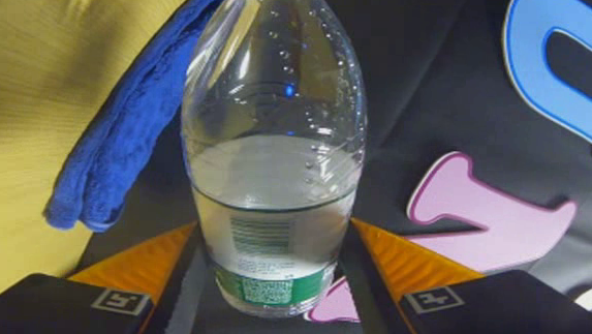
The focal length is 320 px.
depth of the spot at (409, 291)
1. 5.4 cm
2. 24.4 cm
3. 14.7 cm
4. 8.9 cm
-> 4
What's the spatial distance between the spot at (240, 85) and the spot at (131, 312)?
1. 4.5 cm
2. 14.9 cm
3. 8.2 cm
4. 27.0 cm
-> 3
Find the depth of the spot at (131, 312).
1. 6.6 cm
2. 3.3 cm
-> 1
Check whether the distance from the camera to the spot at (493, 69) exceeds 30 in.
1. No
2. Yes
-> 1
